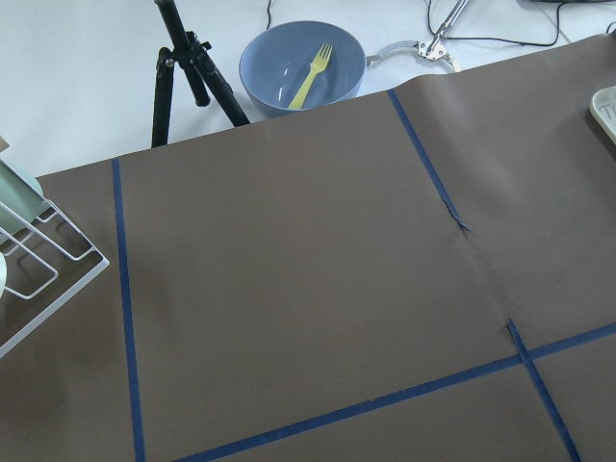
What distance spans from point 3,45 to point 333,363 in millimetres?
915

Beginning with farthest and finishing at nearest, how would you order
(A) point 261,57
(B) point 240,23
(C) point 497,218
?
(B) point 240,23, (A) point 261,57, (C) point 497,218

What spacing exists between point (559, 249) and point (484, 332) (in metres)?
0.14

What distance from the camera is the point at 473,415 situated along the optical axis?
1.438 ft

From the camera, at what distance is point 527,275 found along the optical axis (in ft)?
1.65

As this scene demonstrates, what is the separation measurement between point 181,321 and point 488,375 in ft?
1.08

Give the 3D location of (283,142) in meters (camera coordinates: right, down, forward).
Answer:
(-0.034, -0.123, 0.607)

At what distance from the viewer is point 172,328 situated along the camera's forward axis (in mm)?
494

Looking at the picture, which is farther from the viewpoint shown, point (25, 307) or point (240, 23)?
point (240, 23)

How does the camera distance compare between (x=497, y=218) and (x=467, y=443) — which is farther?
(x=497, y=218)

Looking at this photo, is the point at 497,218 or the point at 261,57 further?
the point at 261,57

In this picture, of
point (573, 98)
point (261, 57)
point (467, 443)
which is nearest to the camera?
point (467, 443)

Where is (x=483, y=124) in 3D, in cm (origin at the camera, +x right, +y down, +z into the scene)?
(23.7, -14.7, 60.5)

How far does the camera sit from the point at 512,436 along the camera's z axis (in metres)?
0.43

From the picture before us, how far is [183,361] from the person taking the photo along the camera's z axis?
47.7 centimetres

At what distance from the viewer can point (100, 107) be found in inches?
31.20

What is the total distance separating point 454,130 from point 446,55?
278 millimetres

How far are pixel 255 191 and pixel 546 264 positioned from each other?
355mm

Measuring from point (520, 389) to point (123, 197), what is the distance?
0.51 m

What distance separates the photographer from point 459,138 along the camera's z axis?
1.958 feet

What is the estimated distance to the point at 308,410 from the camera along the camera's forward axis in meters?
0.45

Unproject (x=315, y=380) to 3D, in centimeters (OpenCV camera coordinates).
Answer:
(0.7, 15.1, 46.1)

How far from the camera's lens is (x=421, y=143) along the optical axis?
596 mm
